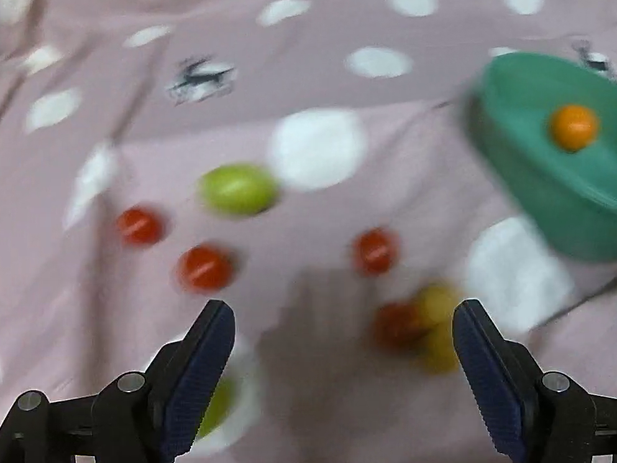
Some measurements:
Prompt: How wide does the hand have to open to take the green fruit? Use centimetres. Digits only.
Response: 3.5

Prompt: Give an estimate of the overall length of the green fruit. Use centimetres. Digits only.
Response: 5.5

